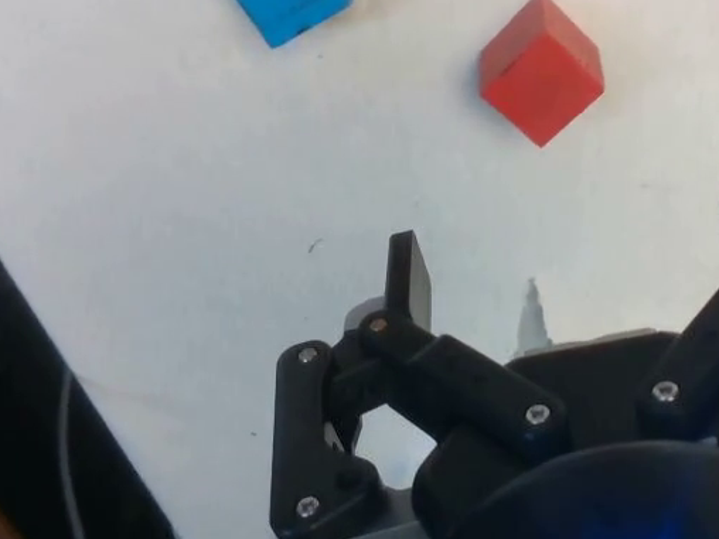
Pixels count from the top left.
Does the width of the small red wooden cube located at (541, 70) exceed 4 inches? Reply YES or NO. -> NO
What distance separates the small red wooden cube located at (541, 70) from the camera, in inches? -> 17.8 inches
